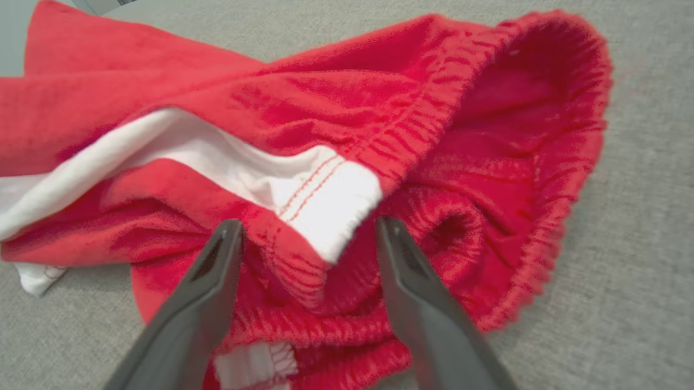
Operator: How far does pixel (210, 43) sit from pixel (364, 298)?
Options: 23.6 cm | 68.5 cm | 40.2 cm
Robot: 23.6 cm
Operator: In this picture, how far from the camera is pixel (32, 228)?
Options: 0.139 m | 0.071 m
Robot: 0.139 m
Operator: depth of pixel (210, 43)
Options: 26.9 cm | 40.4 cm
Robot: 26.9 cm
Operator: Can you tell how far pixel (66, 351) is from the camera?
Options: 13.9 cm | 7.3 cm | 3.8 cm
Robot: 13.9 cm
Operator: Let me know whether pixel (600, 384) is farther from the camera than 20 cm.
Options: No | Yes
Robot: No
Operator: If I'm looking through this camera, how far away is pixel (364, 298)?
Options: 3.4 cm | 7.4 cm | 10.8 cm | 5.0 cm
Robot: 10.8 cm
